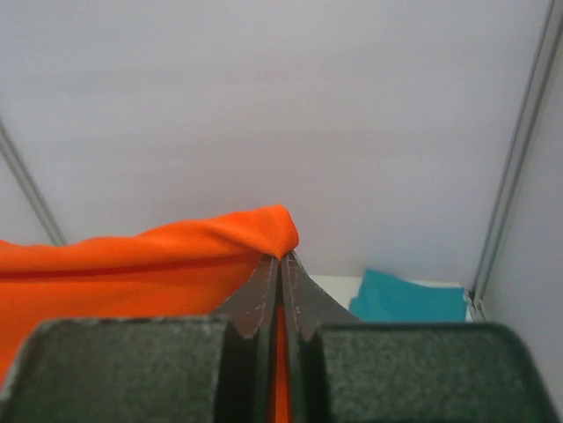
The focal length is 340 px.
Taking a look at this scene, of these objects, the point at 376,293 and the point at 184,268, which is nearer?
the point at 184,268

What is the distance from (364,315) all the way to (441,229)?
26.8 centimetres

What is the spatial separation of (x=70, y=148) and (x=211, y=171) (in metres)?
0.378

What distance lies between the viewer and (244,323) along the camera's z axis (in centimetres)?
7.3

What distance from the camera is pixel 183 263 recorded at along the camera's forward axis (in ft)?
0.539

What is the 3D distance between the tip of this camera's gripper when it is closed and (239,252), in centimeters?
1.8

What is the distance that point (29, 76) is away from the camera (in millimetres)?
774

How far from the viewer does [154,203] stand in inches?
36.41

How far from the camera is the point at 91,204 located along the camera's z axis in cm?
97.0

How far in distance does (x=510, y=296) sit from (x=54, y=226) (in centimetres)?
122.1

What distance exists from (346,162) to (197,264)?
2.074 feet

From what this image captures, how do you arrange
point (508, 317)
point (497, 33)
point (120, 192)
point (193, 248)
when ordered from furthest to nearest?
point (120, 192) → point (508, 317) → point (497, 33) → point (193, 248)

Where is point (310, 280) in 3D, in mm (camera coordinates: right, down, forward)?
(9, 20, 104)

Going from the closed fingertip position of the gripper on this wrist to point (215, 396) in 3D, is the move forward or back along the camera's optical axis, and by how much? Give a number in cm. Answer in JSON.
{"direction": "back", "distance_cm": 11.7}

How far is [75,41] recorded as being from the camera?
27.95 inches

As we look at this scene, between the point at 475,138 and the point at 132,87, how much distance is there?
725 mm

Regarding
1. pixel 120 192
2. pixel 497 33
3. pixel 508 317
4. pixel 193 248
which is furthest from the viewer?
pixel 120 192

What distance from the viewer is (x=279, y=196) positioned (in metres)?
0.837

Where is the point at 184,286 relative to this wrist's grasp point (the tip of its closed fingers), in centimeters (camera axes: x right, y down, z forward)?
(-4.6, 1.7, 1.7)

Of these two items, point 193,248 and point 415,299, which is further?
point 415,299

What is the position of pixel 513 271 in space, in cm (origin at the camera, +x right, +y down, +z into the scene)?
(46.4, 11.2, 68.4)

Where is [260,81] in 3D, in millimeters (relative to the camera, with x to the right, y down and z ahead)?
(-44, -271, 690)

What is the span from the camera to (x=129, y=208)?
952mm

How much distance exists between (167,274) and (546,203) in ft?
2.132

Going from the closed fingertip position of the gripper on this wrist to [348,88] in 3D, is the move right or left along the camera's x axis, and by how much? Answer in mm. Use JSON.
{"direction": "right", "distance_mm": 131}

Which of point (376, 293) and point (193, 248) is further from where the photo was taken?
point (376, 293)

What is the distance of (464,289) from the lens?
2.870 feet
